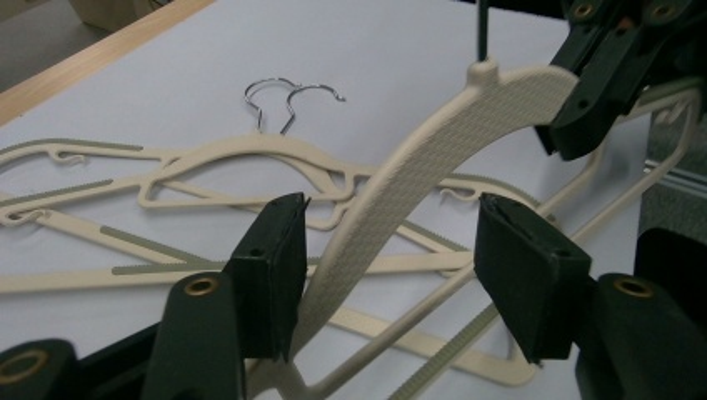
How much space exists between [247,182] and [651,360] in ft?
0.848

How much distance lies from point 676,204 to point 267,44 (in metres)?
1.218

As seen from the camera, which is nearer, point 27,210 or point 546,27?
point 27,210

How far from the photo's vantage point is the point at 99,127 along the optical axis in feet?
1.037

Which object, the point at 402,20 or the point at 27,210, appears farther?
the point at 402,20

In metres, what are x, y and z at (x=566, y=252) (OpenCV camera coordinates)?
(0.041, 0.010, 0.069)

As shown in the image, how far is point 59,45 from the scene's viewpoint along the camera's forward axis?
156.9cm

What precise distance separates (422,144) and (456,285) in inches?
5.88

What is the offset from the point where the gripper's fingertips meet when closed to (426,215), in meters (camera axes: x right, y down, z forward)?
(0.040, 0.003, 0.138)

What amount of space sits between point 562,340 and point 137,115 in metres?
0.364

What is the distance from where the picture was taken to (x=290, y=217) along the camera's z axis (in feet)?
0.295

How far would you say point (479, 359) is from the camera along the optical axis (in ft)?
0.628

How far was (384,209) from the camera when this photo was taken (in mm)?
87

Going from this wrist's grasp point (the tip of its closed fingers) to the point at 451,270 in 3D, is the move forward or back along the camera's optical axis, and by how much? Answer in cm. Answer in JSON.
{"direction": "forward", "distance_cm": 11.1}

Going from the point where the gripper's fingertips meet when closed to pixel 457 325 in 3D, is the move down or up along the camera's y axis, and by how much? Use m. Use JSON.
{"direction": "down", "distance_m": 0.064}

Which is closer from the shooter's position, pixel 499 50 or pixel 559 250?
pixel 559 250

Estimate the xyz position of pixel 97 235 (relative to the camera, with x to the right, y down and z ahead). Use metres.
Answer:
(-0.174, 0.024, 0.243)

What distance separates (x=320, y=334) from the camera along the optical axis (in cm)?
20.3

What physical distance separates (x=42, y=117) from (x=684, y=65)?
1.535ft

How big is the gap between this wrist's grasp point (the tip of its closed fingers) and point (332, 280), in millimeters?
31

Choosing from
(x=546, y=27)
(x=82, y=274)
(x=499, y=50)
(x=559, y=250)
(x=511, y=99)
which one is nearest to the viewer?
(x=559, y=250)

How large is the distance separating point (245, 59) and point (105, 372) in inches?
14.56

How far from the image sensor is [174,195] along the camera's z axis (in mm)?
269

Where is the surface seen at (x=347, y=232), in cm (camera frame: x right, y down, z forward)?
(-0.2, 0.8, 8.6)

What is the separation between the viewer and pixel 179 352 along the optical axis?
0.053 metres

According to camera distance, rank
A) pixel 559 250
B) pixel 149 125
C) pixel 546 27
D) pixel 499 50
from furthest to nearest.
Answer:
pixel 546 27
pixel 499 50
pixel 149 125
pixel 559 250

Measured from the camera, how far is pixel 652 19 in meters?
0.156
